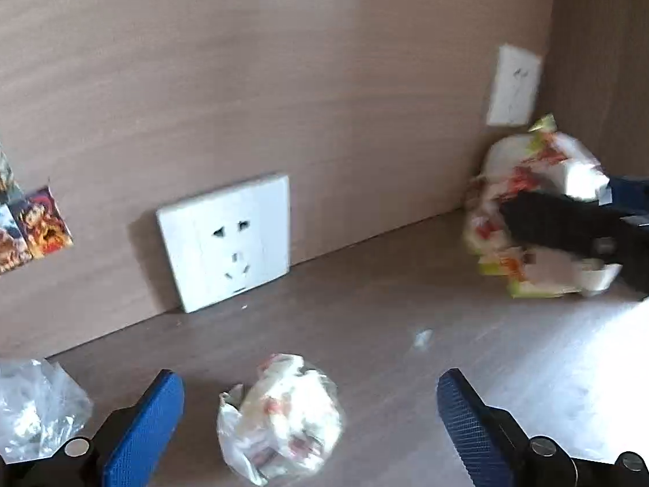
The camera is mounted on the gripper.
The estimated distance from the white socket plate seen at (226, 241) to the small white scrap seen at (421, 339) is 0.15 meters.
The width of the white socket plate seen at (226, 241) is 0.08 meters.
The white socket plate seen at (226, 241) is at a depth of 0.22 meters.
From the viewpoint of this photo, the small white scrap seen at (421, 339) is 0.23 meters away.
